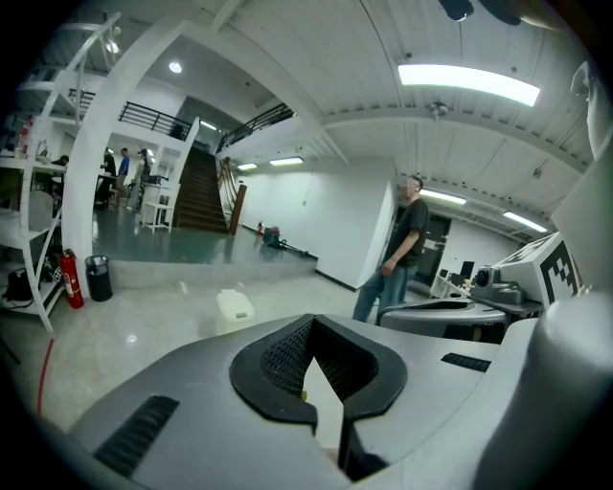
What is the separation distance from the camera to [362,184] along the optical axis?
2732 millimetres

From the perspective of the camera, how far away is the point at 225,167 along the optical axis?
13.729 feet

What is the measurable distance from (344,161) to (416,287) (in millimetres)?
4189

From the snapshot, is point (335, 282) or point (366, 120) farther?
point (335, 282)

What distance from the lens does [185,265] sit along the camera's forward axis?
123.1cm

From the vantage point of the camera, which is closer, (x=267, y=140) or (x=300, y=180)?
(x=267, y=140)

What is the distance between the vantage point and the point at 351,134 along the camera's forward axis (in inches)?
84.70

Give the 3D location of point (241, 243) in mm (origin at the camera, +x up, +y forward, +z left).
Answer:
(13, 2808, 1393)

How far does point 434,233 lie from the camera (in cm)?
376.6

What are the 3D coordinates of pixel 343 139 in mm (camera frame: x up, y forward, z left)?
(2006, 2370, -640)

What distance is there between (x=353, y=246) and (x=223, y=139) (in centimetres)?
735.8

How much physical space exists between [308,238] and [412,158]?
2.758 meters

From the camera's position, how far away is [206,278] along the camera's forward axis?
4.723 feet

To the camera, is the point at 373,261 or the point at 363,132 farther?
the point at 373,261

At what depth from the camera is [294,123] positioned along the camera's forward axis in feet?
7.599

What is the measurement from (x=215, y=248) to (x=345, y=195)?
262.8 cm

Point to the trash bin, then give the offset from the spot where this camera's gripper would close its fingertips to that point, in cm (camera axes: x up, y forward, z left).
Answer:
[235,309], offset (-34.3, 66.5, 45.8)

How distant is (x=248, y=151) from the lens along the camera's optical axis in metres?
3.689
